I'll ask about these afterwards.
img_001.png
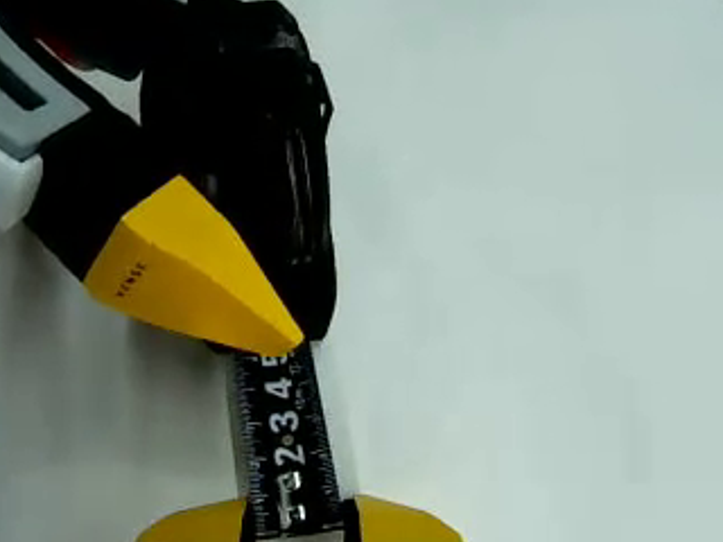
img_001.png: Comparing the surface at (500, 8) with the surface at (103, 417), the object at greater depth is the surface at (500, 8).
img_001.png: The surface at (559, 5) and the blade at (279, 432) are 0.337 metres apart.
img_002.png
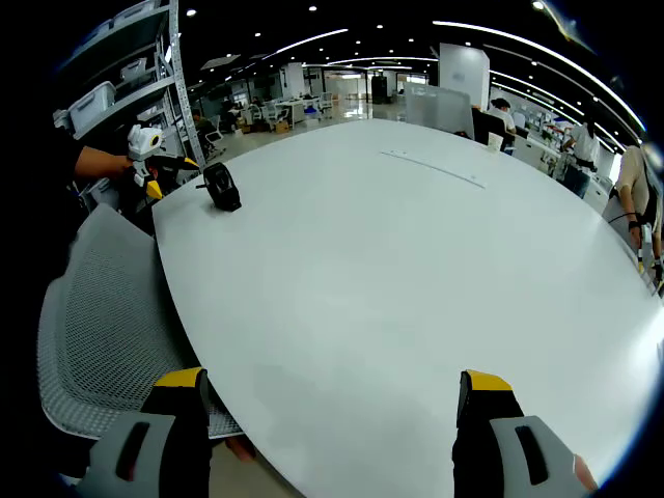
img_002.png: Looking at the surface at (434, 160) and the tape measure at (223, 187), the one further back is the surface at (434, 160).
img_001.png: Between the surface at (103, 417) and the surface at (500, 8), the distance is 0.320 metres.
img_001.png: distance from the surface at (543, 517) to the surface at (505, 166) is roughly 0.138 metres
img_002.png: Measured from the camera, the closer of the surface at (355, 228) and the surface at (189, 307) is the surface at (189, 307).
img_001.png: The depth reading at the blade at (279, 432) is 0.114 metres.
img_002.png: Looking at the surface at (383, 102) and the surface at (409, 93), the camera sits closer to the surface at (409, 93).
